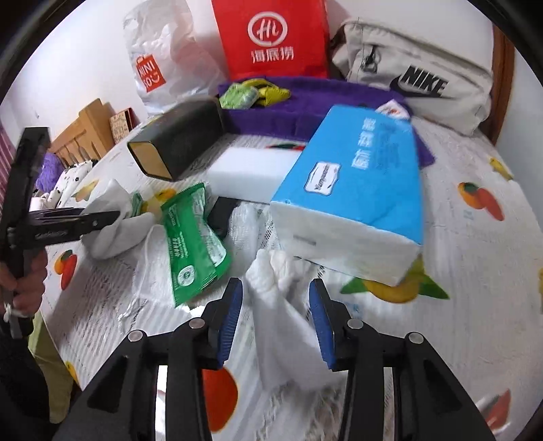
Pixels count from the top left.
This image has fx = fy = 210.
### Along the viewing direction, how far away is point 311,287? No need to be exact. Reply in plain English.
The depth of point 311,287 is 11 cm.

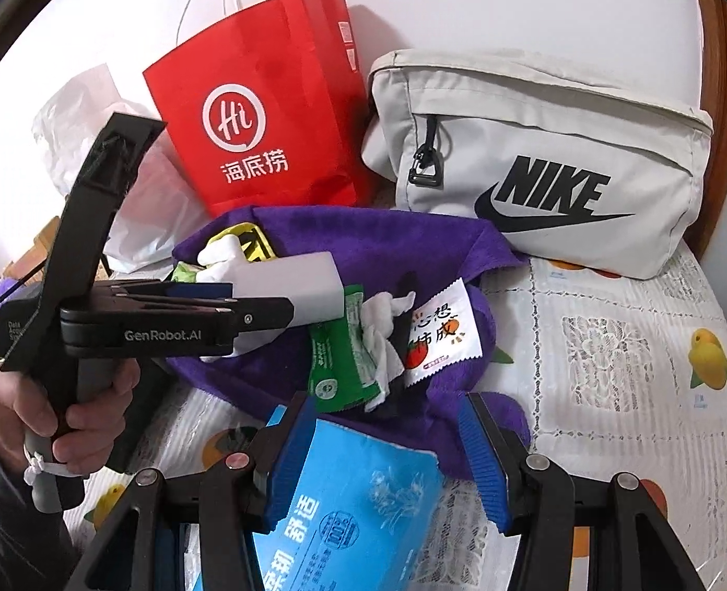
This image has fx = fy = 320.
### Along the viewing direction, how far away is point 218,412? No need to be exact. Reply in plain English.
The depth of point 218,412 is 23 cm.

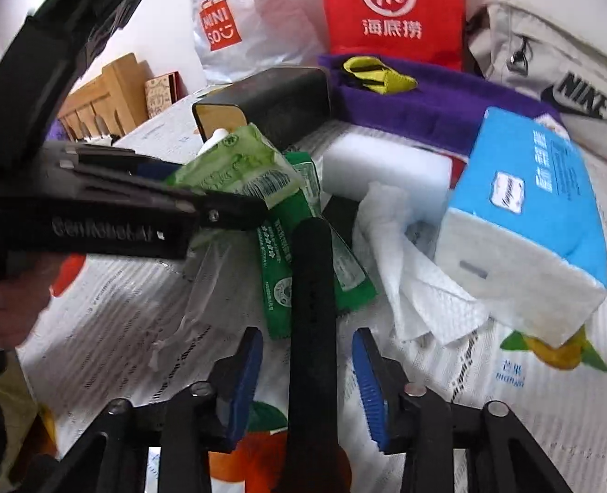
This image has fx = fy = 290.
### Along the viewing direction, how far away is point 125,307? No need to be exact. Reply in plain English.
The depth of point 125,307 is 16 cm.

